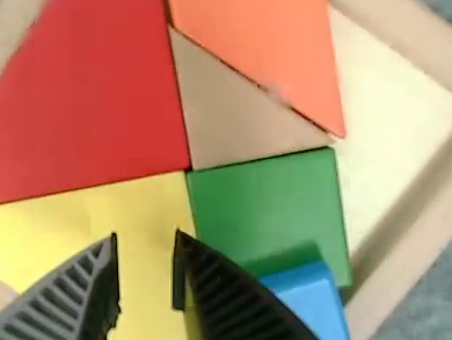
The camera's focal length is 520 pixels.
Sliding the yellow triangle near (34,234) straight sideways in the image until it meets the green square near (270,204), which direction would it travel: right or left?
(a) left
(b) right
(b) right

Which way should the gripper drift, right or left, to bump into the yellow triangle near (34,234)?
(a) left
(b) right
(a) left

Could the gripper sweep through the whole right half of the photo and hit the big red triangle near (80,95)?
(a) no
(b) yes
(a) no

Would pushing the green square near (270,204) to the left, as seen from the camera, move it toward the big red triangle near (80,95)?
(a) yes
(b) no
(a) yes

